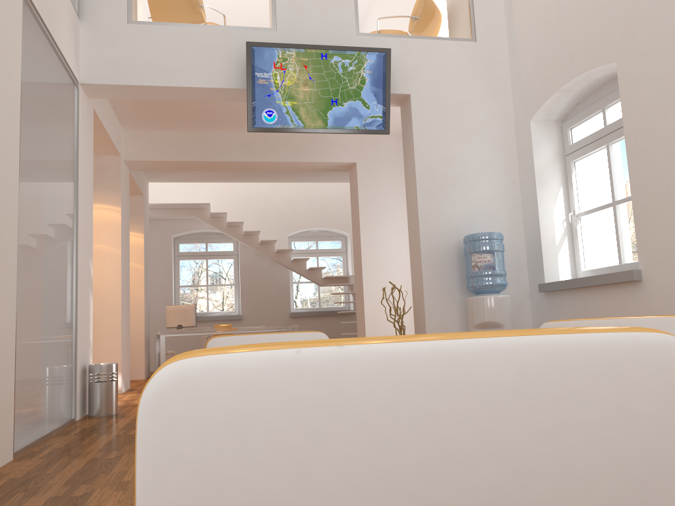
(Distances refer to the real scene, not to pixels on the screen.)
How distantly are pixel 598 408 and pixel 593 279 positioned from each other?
165 inches

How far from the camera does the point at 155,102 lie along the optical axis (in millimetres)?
6846

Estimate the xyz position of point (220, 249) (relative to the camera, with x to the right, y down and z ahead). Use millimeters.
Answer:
(-2758, -85, 13781)

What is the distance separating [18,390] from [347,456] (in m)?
3.42

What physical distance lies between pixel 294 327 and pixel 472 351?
9037 mm

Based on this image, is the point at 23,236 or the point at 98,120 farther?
the point at 98,120

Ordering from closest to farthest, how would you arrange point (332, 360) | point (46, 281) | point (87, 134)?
point (332, 360) → point (46, 281) → point (87, 134)

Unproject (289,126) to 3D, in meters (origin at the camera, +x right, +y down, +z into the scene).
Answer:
(-0.46, -1.21, 5.57)

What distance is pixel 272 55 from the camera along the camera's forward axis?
5453mm

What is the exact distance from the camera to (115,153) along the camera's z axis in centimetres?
741

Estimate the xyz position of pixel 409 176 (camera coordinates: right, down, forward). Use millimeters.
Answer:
(739, -787, 6041)

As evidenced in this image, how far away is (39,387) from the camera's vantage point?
402 centimetres

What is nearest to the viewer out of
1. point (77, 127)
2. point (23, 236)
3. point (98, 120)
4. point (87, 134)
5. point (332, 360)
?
point (332, 360)

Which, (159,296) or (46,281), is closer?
(46,281)

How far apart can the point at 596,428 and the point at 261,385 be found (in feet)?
1.74

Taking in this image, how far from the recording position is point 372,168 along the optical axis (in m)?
8.35

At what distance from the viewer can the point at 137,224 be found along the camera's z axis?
959cm

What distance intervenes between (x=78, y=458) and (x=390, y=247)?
18.1ft

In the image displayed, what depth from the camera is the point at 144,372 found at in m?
9.31

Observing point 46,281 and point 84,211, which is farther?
point 84,211

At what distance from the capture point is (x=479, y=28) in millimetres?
6188

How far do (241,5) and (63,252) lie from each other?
9.57 ft

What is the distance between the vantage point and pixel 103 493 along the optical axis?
2596 millimetres
